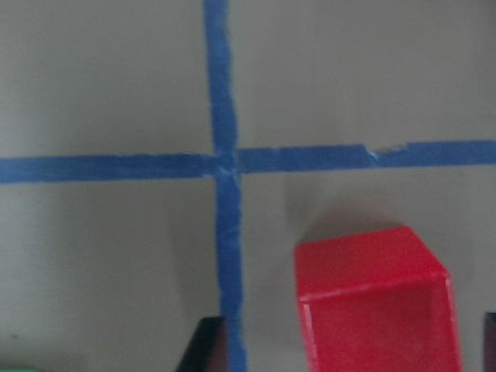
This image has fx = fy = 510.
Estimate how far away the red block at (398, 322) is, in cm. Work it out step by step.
Physical span ≈ 4.9 cm
Edge pixels: (304, 337), (454, 314)
Span in the image = sqrt((454 - 304)^2 + (337 - 314)^2) = 152 px
Distance = focal length * physical span / span in the image = 510 * 4.9 / 152 = 16.4 cm
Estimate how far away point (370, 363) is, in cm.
16.4
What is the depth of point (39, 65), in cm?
18.6
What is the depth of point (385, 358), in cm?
16.4
